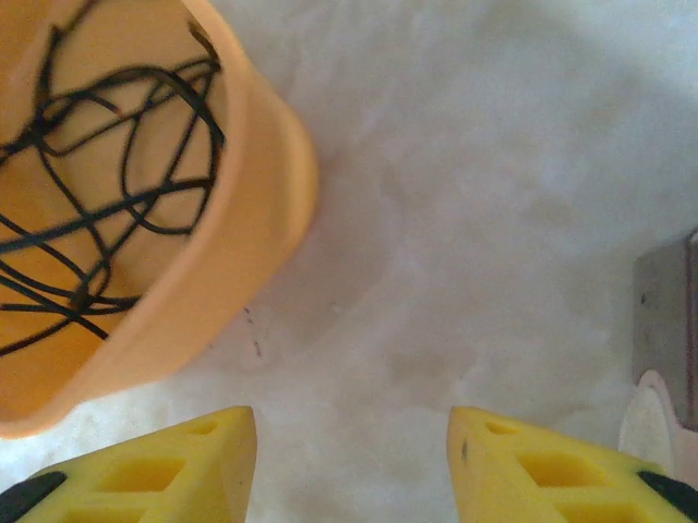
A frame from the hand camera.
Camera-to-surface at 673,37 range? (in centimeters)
approx. 12.5cm
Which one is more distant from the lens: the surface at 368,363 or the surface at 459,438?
the surface at 368,363
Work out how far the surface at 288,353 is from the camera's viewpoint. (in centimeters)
approx. 17.2cm
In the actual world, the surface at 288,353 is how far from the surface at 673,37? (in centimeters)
approx. 16.4cm
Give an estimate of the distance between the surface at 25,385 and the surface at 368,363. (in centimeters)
approx. 13.1cm
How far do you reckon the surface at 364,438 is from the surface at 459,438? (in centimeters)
approx. 7.8cm
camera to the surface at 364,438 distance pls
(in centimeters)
approx. 15.6cm
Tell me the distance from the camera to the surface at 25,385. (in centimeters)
approx. 16.2cm
